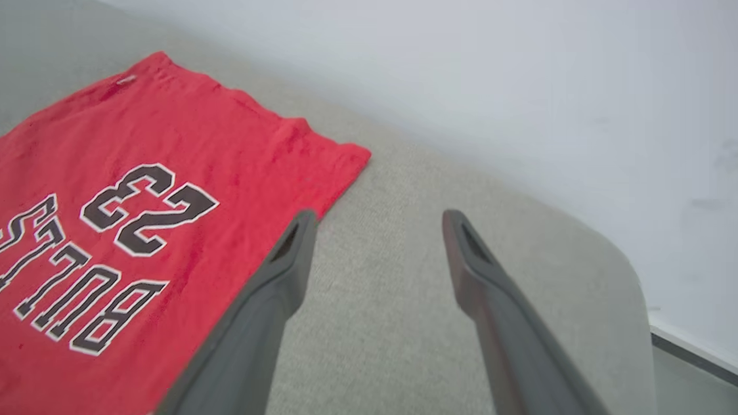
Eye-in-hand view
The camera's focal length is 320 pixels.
How far is the spot at pixel (391, 399) beyond the spot at pixel (478, 295) as seen from the camera?
Answer: About 6.6 in
For this image, is the spot at pixel (275, 83) less than 40 in away from the camera? Write 1 for yes and 0 for no.
Answer: 1
What depth does the camera see the spot at pixel (119, 282) at?
Answer: About 10.1 in
Tell me the distance from the viewpoint to the spot at pixel (584, 143).
Answer: About 19.0 in
What is the direct line distance between the garment at (120, 230) and the spot at pixel (106, 374)?
Answer: About 4.7 in
Who's closer to the camera, the garment at (120, 230) or the spot at pixel (106, 374)?
Answer: The spot at pixel (106, 374)
I'd like the distance from the camera to the spot at pixel (547, 285).
Answer: About 13.3 in
In three-dimensional space, how far apart are the spot at pixel (547, 285) and the spot at pixel (584, 143)?
Answer: About 10.7 in
